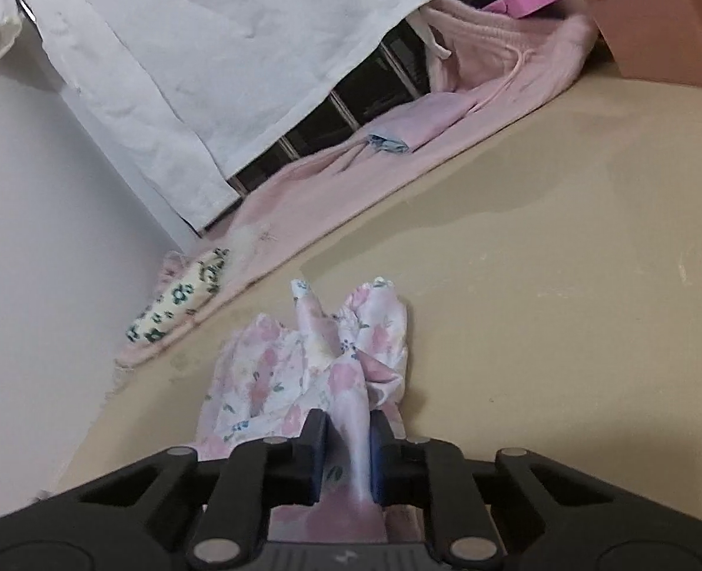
Question: Looking at this photo, is the spot at (263, 301) or the spot at (549, 500) farther from where the picture was taken?
A. the spot at (549, 500)
B. the spot at (263, 301)
Answer: B

Question: Which is nearest the camera out of the spot at (670, 211) and the spot at (614, 152)?
A. the spot at (670, 211)
B. the spot at (614, 152)
Answer: A

Question: How far back from the lens is the spot at (569, 500)?
A. 144mm
B. 69mm
Answer: B

Question: What is the distance between the camera and the spot at (309, 140)?
A. 423mm
B. 3159mm
C. 827mm
D. 1616mm
Answer: C

Question: If I'm looking through this camera, how far away is the spot at (443, 428)?
A. 183mm
B. 276mm
Answer: A

